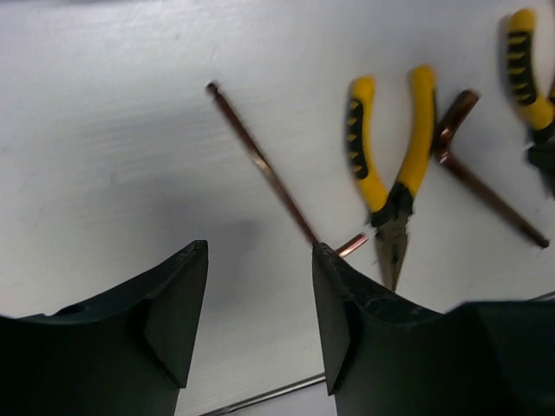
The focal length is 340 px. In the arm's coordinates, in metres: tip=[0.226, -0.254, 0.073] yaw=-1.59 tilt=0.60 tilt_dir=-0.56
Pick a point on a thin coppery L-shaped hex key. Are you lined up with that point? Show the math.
Thin coppery L-shaped hex key: at (255, 153)
Spot straight below the gripper: (228, 202)
Offset right in the image ≈ 0.016 m
Offset up in the image ≈ 0.029 m
Image right, in the arm's axes = (cos(yaw), sin(yaw)) = (cos(-1.59), sin(-1.59)) = (-0.019, -1.000)
Image up, in the arm's axes = (-sin(yaw), cos(yaw)) = (1.000, -0.019)
Move = offset right · image right + offset up · image up = 0.016 · (-0.019, -1.000) + 0.029 · (1.000, -0.019) = (0.029, -0.017) m
Goal = tip + move = (0.226, -0.254) + (0.029, -0.017) = (0.255, -0.271) m
Length of the move = √(0.029² + (-0.017)²) = 0.034 m
Lined up (within 0.02 m)? 0.034 ≥ 0.02, so no
